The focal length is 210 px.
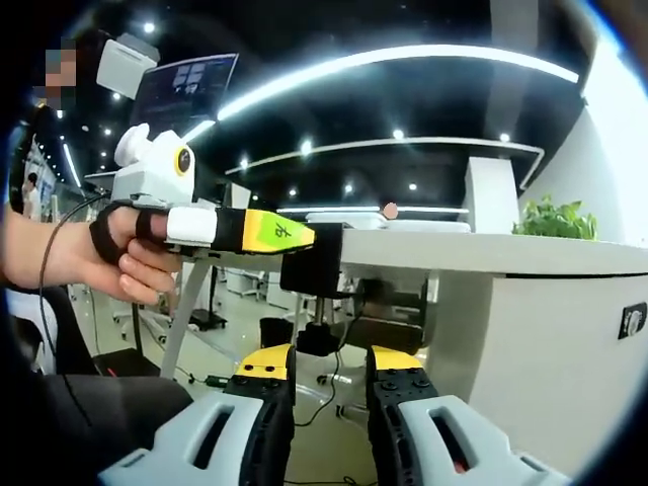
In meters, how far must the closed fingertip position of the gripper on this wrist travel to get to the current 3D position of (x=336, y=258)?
0.05

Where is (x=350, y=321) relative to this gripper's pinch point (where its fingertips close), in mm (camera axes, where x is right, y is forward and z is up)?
(64, 824, -307)

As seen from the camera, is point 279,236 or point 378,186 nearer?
point 279,236

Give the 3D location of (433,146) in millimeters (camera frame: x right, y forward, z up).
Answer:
(1630, 2992, 1607)

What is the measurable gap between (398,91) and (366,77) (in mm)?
460

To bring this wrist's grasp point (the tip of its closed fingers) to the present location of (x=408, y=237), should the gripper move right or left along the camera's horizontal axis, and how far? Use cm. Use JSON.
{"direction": "right", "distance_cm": 3.6}

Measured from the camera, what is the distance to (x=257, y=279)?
142.78 inches

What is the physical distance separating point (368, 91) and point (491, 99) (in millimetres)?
1676

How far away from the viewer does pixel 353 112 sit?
8.966 ft

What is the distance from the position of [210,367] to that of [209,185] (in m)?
1.68

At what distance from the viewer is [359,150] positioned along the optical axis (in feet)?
11.68

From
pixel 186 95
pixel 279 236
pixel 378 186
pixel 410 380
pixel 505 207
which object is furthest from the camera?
pixel 378 186

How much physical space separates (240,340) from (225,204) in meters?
1.38

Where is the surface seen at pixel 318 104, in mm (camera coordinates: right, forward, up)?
(-241, 2666, 2049)

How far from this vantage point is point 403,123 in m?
2.70

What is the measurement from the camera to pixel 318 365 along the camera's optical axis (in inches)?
53.54

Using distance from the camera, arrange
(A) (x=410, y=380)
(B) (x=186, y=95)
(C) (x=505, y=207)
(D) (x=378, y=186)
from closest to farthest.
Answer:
(A) (x=410, y=380), (B) (x=186, y=95), (C) (x=505, y=207), (D) (x=378, y=186)

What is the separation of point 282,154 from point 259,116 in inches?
41.18

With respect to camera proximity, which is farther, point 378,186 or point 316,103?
point 378,186

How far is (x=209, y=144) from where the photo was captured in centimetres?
370.1

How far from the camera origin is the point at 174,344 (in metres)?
0.57

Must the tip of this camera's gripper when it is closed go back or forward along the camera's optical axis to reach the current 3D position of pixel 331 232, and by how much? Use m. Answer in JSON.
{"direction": "forward", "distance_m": 0.026}

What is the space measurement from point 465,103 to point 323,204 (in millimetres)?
4426

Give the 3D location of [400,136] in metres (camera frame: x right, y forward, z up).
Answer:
(1.008, 2.885, 1.656)

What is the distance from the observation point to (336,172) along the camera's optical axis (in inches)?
174.03

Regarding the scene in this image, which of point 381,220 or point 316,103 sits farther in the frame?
point 316,103

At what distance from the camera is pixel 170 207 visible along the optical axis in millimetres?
99
